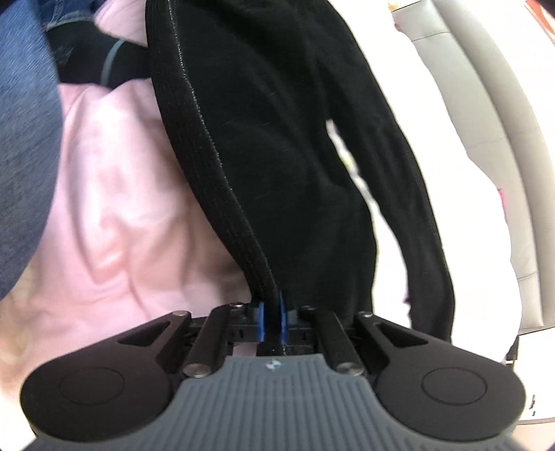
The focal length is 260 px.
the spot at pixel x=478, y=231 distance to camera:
59 cm
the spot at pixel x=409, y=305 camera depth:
34 cm
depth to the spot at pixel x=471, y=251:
58 cm
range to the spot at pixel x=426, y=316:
36 cm
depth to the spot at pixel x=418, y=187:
43 cm
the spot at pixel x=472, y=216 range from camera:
59 cm
